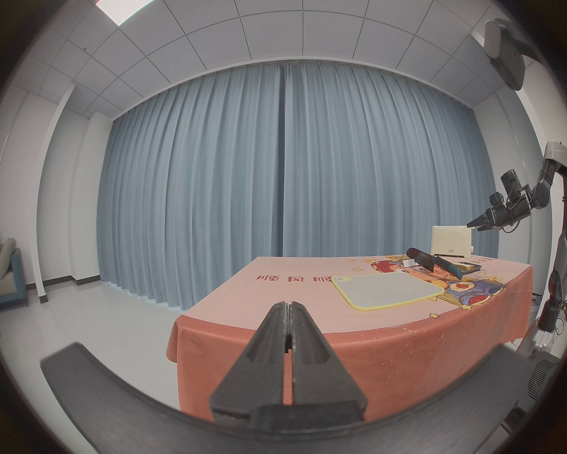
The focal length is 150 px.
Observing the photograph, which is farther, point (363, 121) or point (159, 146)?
point (159, 146)

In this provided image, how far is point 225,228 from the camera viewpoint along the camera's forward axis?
1.310 metres

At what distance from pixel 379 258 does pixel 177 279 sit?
1714mm

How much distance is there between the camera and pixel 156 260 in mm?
1369

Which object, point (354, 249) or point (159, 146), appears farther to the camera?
point (159, 146)

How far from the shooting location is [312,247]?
122.7 cm

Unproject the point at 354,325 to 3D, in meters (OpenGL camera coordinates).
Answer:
(0.113, -0.158, -0.202)

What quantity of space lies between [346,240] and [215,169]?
4.333ft

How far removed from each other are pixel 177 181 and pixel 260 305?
159.5cm

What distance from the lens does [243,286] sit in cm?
37.9

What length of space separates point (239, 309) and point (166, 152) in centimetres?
193.9

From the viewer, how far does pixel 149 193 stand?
1.362 metres

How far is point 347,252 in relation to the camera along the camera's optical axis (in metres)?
1.206

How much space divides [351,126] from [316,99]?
464mm

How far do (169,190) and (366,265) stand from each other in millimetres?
1809

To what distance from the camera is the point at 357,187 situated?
1191 millimetres

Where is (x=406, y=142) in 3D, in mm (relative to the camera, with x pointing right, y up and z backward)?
(1229, 827, -1146)

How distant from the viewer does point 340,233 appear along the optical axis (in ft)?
3.981

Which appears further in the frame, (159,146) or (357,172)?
(159,146)

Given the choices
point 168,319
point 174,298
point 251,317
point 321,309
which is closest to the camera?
point 251,317

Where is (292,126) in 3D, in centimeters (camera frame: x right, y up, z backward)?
(9.0, 89.3, -124.4)

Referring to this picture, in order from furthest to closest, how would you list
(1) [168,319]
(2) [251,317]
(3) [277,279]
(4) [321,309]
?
1. (1) [168,319]
2. (3) [277,279]
3. (4) [321,309]
4. (2) [251,317]

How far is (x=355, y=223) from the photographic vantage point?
3.929 ft
